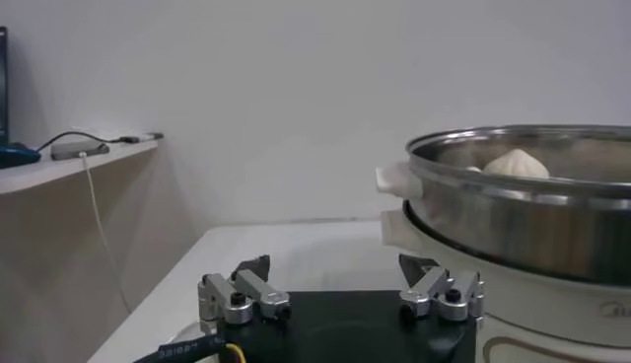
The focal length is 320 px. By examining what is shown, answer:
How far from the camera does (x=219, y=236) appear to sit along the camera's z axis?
0.694 metres

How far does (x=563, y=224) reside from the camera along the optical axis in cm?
22.0

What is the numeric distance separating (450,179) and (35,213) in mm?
966

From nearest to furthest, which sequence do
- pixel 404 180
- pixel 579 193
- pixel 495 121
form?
pixel 579 193 → pixel 404 180 → pixel 495 121

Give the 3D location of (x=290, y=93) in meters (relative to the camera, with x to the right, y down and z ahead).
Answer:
(-0.058, -0.187, 0.664)

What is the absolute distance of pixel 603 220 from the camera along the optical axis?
208 millimetres

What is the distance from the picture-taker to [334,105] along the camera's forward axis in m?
0.663

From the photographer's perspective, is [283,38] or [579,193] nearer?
[579,193]

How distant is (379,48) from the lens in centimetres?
62.6

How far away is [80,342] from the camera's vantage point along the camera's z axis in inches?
35.54

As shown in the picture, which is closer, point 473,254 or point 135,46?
point 473,254

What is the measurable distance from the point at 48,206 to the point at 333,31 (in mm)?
791

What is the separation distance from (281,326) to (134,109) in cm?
70.8

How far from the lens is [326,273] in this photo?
0.530 metres

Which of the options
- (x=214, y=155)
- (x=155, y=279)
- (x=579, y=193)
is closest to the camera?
(x=579, y=193)

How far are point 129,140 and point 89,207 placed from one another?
0.260 m

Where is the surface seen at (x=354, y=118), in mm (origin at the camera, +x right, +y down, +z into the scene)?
(74, -135, 667)

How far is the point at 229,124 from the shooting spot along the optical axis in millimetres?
693

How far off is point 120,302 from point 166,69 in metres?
0.617

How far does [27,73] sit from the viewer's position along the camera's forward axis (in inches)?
27.56

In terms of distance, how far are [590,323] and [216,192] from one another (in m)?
0.669

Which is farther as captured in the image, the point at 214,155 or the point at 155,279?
the point at 155,279

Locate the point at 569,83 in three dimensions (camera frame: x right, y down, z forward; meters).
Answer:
(0.478, -0.193, 0.611)
